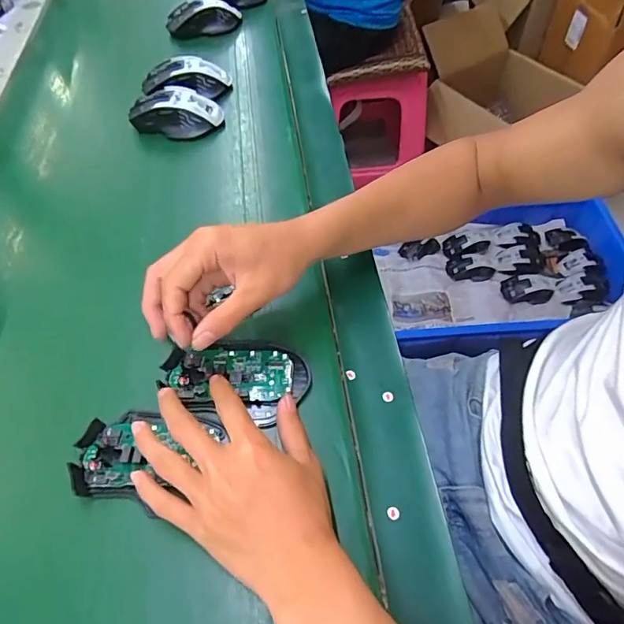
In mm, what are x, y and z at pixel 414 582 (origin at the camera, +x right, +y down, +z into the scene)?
(65, 171, 303)

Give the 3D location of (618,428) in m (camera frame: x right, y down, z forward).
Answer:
(0.234, 0.088, 0.365)

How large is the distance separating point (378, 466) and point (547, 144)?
279 millimetres

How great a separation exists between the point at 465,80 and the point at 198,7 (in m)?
1.030

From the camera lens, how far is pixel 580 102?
34.5 cm

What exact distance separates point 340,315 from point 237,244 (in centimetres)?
13.3

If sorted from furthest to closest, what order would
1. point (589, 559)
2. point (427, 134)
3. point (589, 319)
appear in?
point (427, 134) > point (589, 319) > point (589, 559)

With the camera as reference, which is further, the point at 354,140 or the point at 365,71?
the point at 354,140

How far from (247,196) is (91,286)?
0.757 ft

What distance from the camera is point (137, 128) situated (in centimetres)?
59.9

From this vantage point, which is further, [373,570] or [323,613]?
[373,570]

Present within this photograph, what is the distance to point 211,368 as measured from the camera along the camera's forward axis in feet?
1.283

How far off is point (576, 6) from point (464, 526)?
70.98 inches

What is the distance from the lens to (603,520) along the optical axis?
0.363 meters

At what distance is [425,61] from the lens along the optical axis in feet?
3.700

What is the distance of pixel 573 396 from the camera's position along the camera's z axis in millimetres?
405

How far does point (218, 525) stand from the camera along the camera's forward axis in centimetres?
29.2

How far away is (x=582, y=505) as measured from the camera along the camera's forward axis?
0.378 metres

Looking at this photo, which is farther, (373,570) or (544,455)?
(544,455)

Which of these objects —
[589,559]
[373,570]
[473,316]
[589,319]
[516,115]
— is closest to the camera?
[373,570]

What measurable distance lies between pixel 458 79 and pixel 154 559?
1.549 m

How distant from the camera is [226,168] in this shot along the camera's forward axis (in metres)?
0.551

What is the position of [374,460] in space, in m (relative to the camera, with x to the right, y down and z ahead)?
(0.045, 0.107, 0.345)
